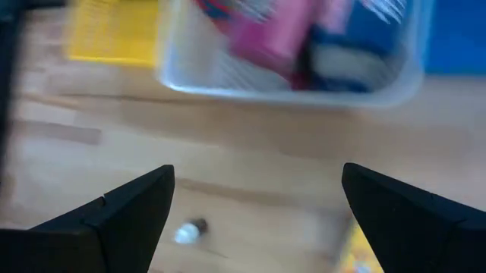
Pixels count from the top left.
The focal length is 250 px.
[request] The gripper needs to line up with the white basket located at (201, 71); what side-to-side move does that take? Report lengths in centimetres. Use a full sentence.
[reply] Laterally, the white basket lies away from the gripper tips by 5.8 centimetres left.
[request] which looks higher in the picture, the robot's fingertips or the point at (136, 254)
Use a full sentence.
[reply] The robot's fingertips are higher in the picture.
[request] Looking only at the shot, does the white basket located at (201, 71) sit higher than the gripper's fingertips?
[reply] Yes.
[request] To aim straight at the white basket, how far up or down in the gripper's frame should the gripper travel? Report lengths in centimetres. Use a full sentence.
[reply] From the hand camera's perspective, the white basket is offset from the gripper centerline by 2.3 centimetres up.
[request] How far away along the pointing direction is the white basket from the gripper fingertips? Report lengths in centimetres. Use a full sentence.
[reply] Depth-wise, along the approach, the white basket lies in front of the fingers by 20.0 centimetres.
